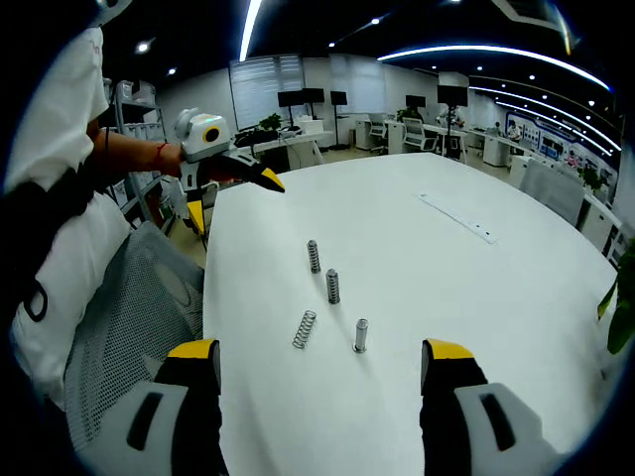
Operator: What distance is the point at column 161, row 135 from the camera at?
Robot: 2144 millimetres
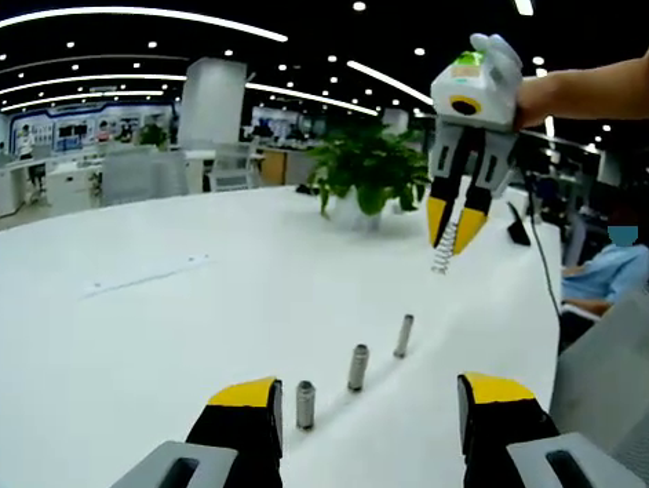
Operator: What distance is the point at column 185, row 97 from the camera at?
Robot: 4774 millimetres
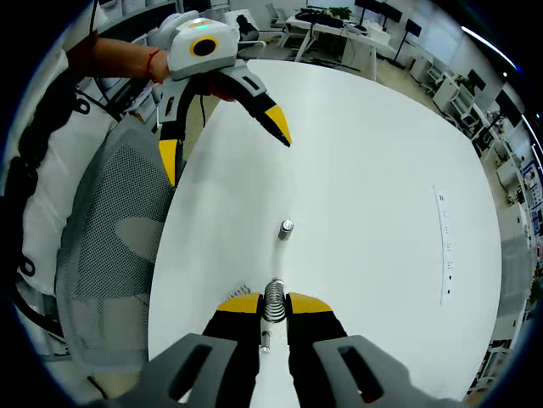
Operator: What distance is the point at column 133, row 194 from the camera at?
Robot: 245 millimetres
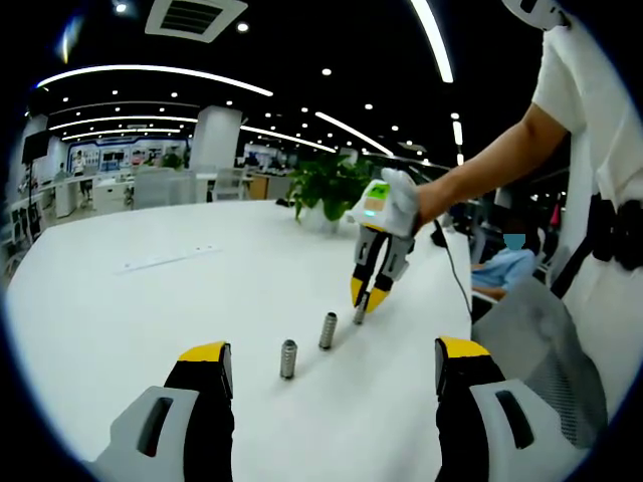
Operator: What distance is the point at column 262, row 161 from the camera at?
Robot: 5523 millimetres
